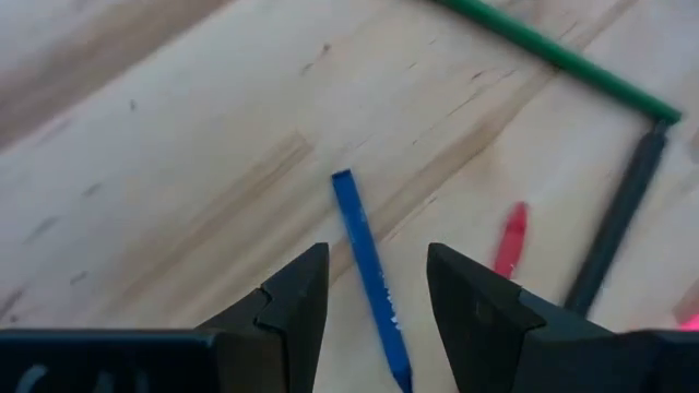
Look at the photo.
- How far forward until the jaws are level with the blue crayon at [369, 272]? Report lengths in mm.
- 18mm
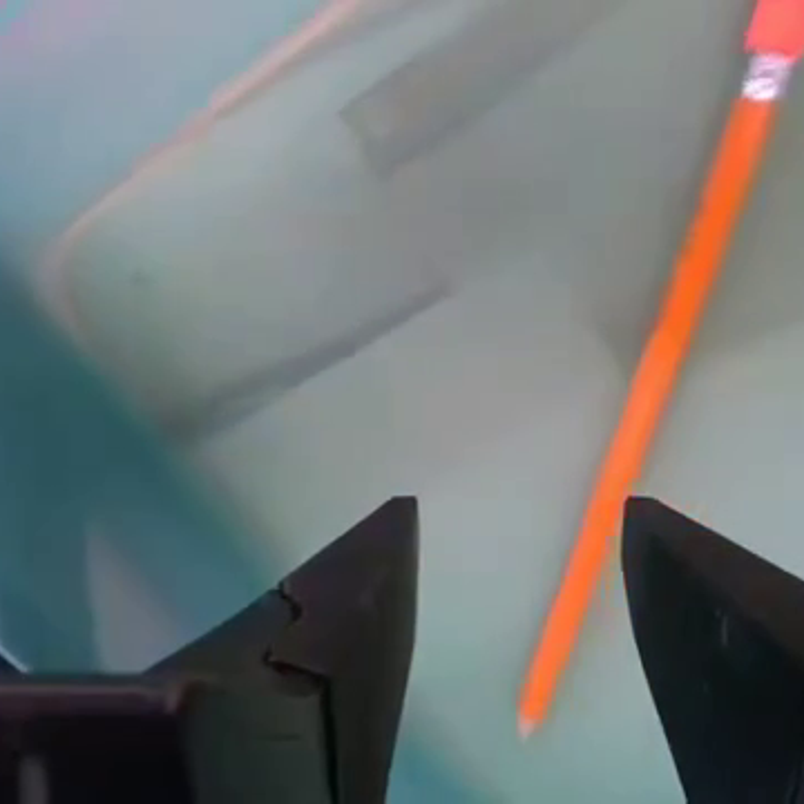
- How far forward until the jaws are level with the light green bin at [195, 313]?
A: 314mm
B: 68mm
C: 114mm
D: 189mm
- B
